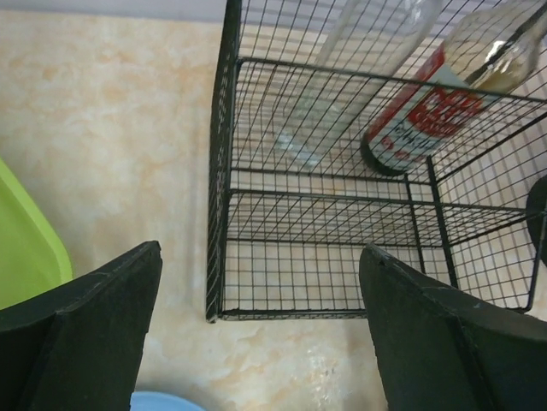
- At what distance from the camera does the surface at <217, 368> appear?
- 341 millimetres
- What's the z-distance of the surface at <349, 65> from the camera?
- 280 millimetres
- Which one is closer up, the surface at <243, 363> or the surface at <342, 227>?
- The surface at <243, 363>
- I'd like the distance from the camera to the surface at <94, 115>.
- 399 millimetres
